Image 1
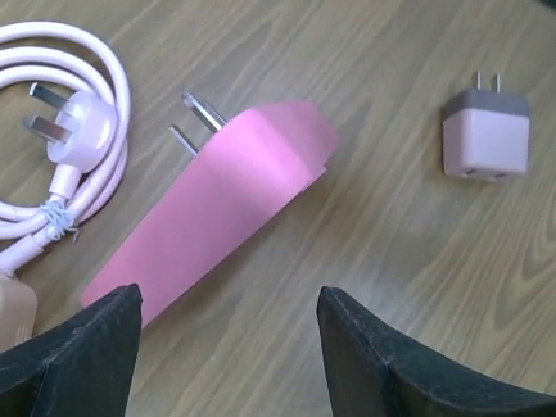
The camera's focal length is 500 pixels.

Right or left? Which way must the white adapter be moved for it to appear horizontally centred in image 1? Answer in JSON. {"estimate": "left"}
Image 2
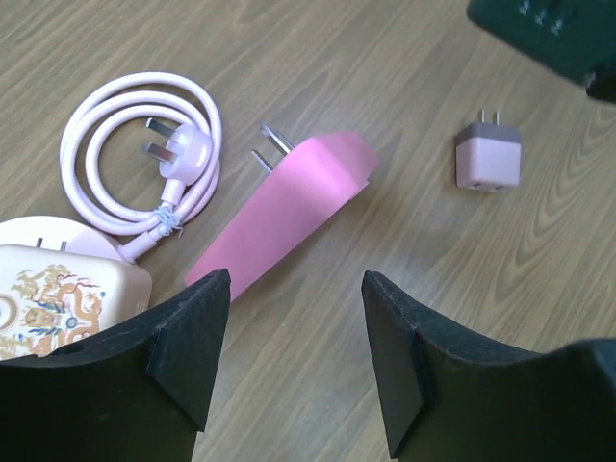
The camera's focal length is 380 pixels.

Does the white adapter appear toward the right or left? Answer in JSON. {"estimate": "right"}
